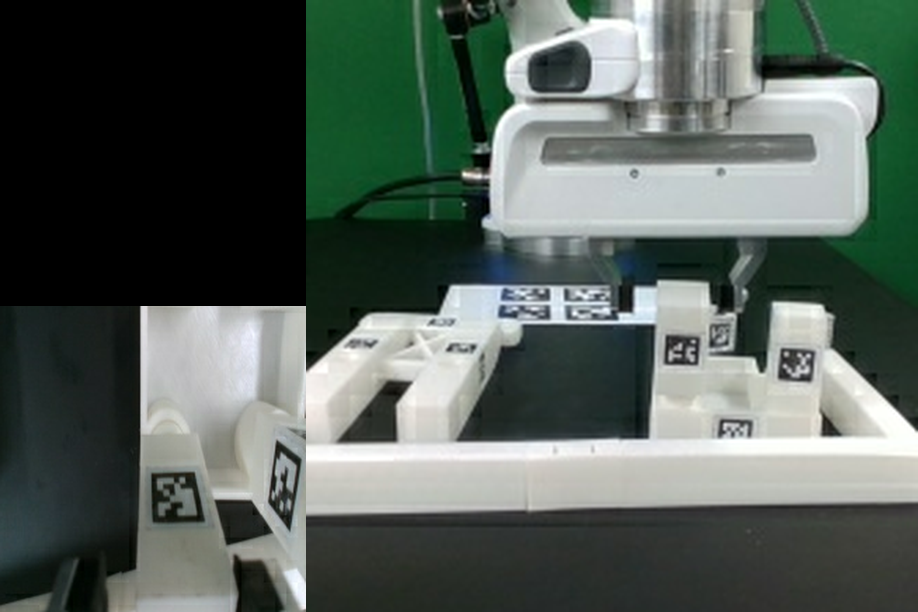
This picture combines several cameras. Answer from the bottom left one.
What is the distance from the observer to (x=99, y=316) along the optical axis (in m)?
0.15

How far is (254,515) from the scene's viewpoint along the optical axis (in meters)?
0.18

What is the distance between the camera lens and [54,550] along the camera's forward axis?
0.579ft

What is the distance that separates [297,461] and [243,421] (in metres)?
0.06

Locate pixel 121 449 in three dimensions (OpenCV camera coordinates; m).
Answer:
(-0.024, -0.004, 0.166)

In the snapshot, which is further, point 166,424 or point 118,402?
point 118,402

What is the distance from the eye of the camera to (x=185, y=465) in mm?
100

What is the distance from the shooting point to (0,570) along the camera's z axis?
0.18m

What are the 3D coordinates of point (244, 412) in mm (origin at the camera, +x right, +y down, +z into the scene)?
(66, -19, 160)

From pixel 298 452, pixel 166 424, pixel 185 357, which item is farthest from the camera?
pixel 185 357

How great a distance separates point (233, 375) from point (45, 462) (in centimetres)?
14.2

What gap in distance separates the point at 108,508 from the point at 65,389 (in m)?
0.06

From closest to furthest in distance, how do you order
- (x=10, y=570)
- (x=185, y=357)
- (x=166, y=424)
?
(x=166, y=424) → (x=185, y=357) → (x=10, y=570)

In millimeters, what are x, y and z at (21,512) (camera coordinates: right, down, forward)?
(-100, 23, 171)

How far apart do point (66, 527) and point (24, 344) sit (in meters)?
0.08

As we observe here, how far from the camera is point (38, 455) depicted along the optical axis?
164mm

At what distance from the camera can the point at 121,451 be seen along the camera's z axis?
0.17 meters

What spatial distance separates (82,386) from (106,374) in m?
0.02

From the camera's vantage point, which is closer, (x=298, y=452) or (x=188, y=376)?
(x=298, y=452)

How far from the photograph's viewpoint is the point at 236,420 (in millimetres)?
163

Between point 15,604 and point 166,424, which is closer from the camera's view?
point 166,424

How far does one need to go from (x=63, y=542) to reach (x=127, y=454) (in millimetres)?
65

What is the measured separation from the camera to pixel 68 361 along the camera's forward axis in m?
0.15
